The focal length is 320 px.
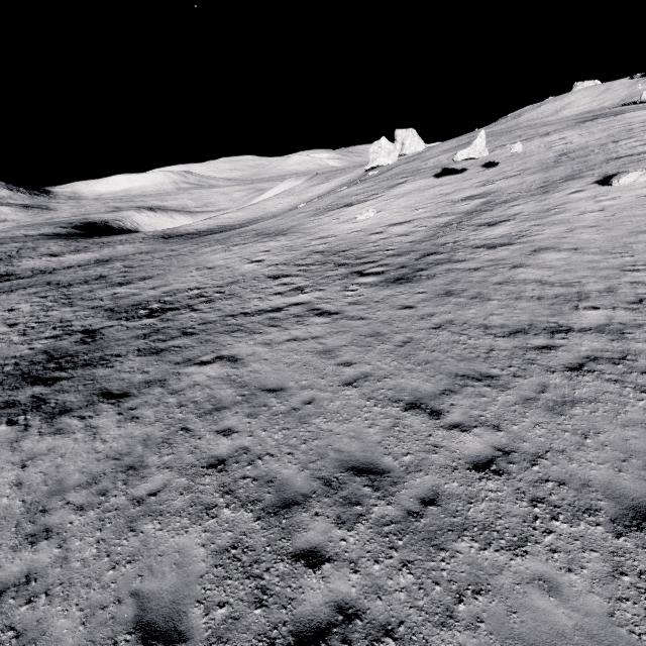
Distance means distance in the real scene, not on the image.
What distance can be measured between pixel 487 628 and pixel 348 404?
199 inches

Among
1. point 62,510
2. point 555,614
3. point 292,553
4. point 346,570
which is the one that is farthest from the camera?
point 62,510

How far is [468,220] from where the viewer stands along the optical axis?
69.4ft

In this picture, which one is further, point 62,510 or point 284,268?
point 284,268

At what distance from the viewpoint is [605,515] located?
16.7 feet

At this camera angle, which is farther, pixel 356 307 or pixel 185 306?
pixel 185 306

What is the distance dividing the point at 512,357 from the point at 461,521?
5.27 m

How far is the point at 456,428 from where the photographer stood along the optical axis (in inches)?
286

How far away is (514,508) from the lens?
5.46 m

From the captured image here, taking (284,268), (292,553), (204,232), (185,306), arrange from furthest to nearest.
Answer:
(204,232) → (284,268) → (185,306) → (292,553)

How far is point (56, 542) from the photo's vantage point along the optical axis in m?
6.45

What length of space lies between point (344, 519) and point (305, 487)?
109 cm

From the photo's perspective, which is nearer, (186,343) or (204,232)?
(186,343)

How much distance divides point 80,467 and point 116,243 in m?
69.8

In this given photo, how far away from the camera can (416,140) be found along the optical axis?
7762cm

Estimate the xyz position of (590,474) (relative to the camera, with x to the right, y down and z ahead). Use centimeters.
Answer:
(474, 268, 571)

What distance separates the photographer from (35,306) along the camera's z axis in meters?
25.6

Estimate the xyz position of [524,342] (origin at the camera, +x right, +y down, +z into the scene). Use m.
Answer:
(5.96, 0.58, 9.55)

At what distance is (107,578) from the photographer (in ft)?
18.5

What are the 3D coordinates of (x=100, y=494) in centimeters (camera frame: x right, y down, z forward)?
(-511, 393, 741)

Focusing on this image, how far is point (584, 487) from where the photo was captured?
18.2ft

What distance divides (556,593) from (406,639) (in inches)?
83.9

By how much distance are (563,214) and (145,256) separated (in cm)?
4306
